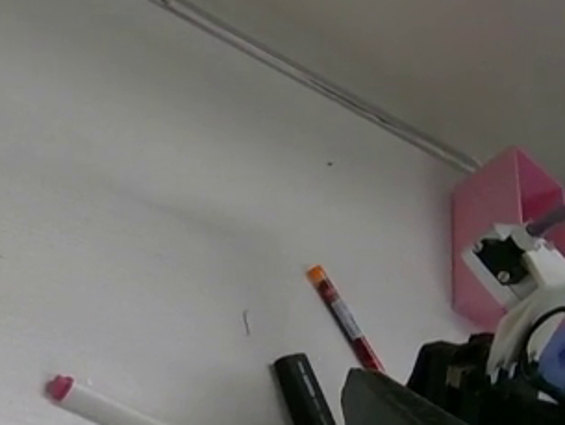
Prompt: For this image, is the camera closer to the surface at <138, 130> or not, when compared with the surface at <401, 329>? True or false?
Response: True.

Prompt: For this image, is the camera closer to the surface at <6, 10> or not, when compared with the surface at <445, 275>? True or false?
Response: True.

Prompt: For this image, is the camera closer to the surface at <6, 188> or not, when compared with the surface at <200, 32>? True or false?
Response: True.

